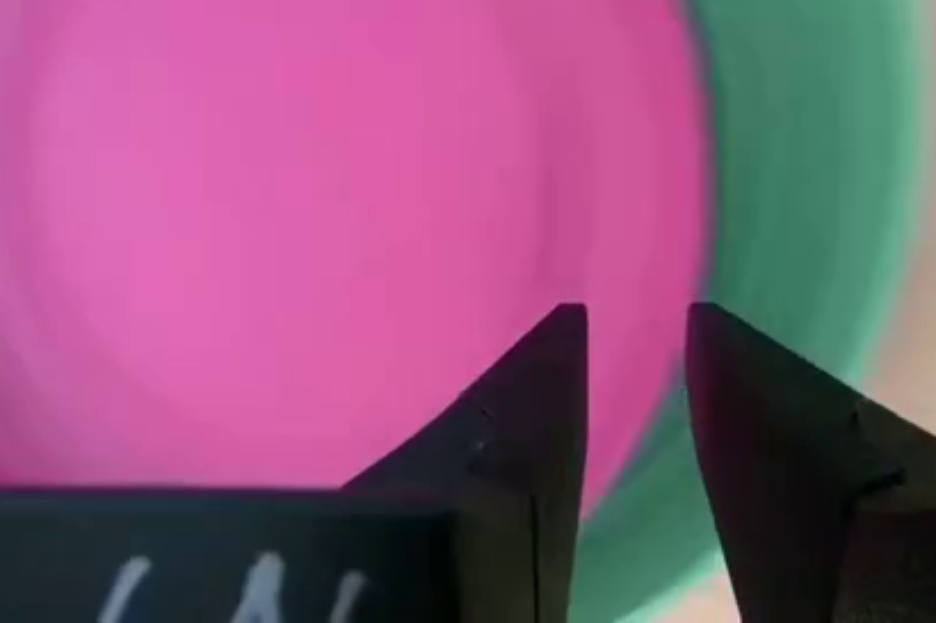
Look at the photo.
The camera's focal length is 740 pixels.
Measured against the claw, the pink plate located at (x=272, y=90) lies left.
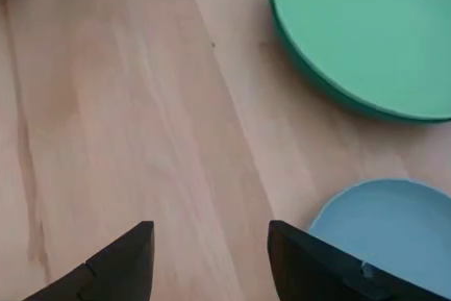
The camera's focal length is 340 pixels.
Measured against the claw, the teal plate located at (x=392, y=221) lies right.
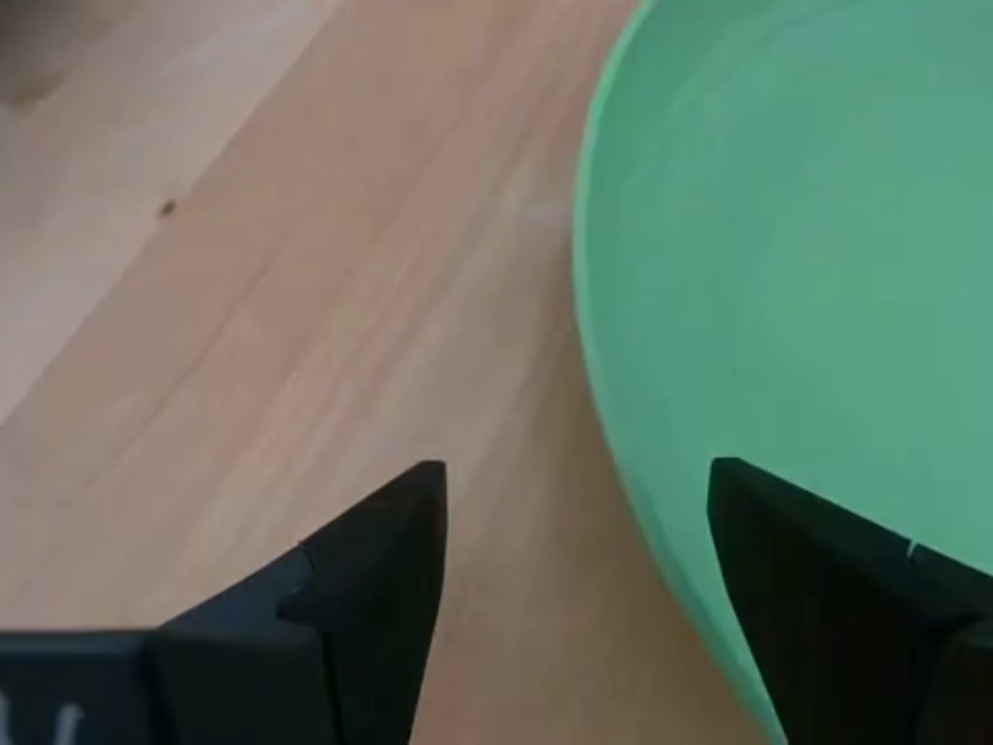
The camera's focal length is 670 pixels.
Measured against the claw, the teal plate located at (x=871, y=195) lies right.
